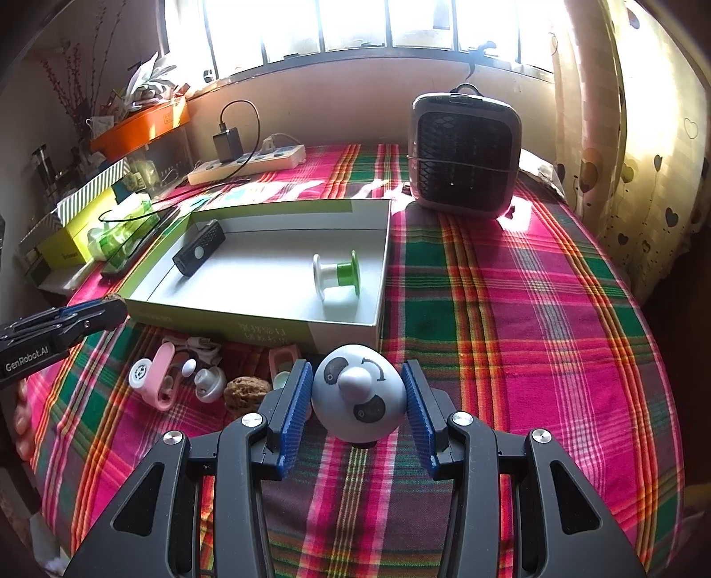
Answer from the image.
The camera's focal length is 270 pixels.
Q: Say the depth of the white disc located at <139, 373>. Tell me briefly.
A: About 14.9 cm.
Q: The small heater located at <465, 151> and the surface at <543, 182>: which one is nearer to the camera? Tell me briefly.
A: The small heater located at <465, 151>.
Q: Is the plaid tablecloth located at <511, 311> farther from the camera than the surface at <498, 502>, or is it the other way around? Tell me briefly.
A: The plaid tablecloth located at <511, 311> lies farther out.
